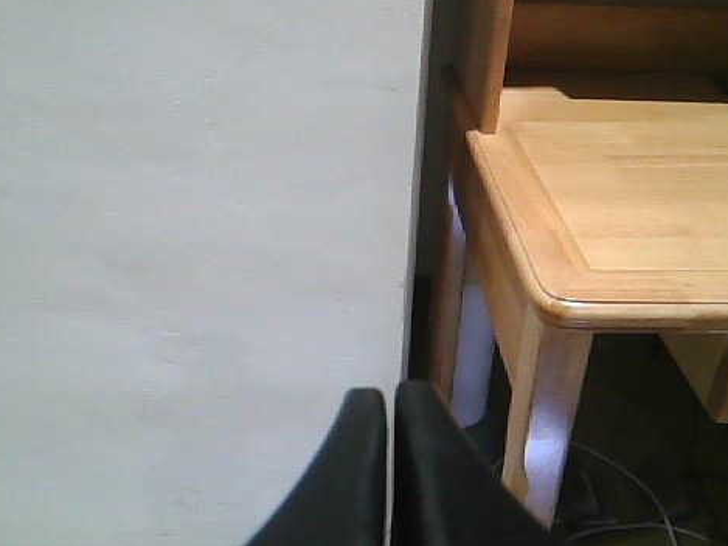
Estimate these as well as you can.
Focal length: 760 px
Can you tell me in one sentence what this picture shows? A light wooden desk stands at the right beside a plain pale wall or panel, with cables on the dark floor beneath it and two dark gripper fingers at the bottom of the view.
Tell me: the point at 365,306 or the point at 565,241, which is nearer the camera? the point at 565,241
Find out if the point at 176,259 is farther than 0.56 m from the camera yep
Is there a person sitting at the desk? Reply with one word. No
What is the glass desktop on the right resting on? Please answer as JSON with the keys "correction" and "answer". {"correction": "The desktop looks like wood, not glass.", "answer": "It rests on a wooden frame with wooden legs."}
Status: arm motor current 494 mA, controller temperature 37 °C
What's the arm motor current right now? It's 494 mA.
